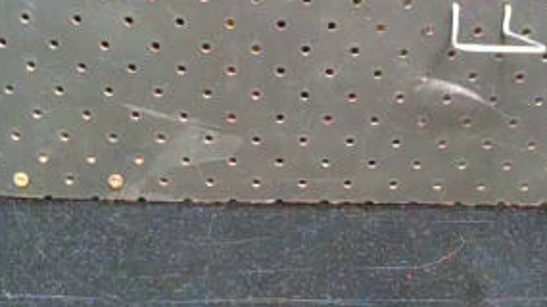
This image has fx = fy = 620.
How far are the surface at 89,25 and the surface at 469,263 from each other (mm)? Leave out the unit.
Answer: 230
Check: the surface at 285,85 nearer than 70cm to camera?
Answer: yes
